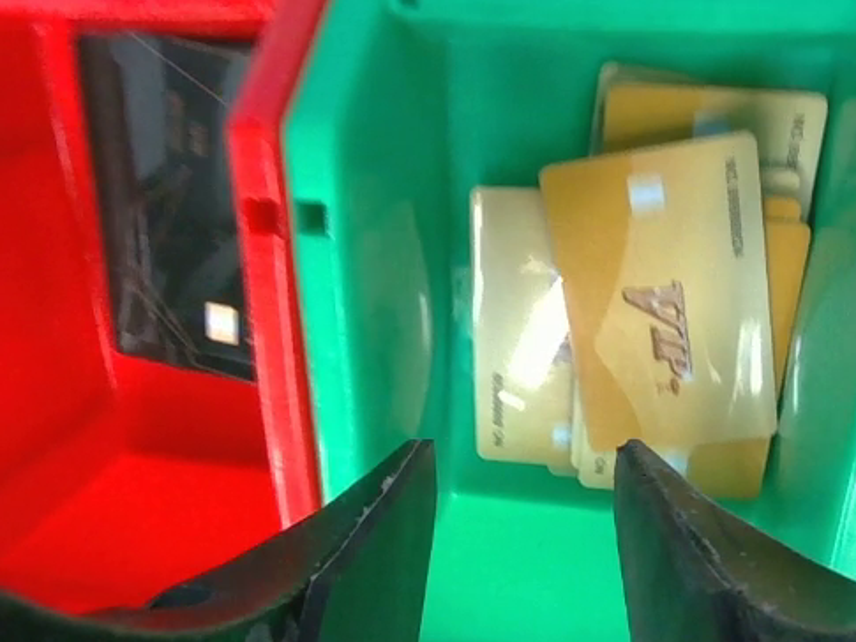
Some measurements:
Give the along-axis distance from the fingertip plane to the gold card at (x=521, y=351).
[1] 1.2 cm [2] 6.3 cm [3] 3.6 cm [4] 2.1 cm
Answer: [2] 6.3 cm
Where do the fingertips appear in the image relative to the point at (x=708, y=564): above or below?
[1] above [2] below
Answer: [1] above
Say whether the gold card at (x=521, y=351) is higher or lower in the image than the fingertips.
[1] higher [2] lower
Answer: [1] higher
